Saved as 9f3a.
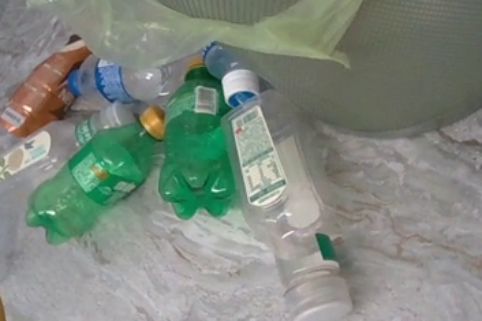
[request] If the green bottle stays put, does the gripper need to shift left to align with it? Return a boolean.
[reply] True
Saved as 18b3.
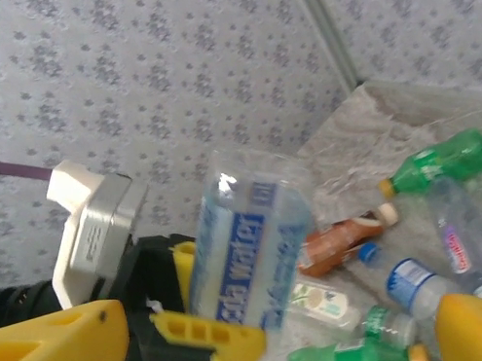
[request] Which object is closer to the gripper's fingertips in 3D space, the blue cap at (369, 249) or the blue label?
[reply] The blue label
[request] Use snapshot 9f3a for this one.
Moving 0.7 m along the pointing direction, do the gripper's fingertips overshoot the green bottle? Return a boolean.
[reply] True
